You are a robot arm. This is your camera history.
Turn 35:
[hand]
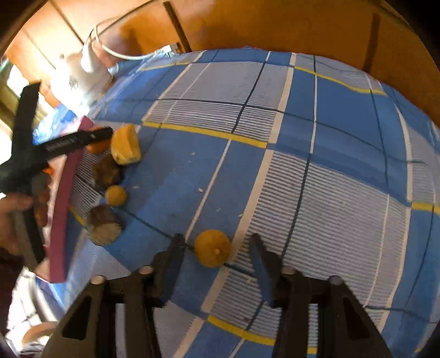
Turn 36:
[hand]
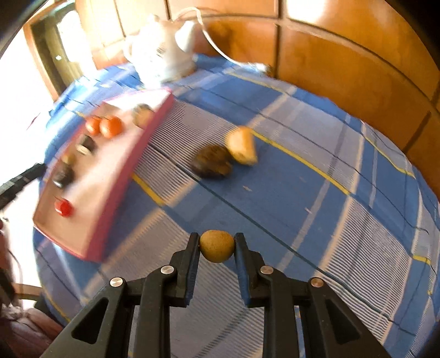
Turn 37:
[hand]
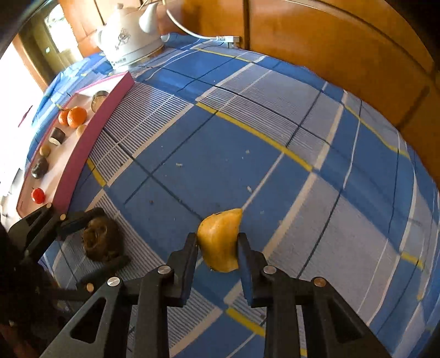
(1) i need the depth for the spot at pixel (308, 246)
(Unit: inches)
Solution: 5.2 in.
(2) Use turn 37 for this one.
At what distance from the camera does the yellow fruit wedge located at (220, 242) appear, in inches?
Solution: 4.2 in.
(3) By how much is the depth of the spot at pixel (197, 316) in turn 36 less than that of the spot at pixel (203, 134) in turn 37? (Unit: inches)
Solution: 2.4 in.
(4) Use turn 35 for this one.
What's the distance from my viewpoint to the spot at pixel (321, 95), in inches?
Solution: 6.1 in.
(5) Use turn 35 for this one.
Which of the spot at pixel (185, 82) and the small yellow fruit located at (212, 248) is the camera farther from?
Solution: The spot at pixel (185, 82).
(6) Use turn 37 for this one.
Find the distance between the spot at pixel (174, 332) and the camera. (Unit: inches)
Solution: 4.3 in.
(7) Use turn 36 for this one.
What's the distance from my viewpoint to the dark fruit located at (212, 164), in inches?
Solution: 7.0 in.
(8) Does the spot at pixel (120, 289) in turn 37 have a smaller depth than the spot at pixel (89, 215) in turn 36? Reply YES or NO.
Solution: YES.
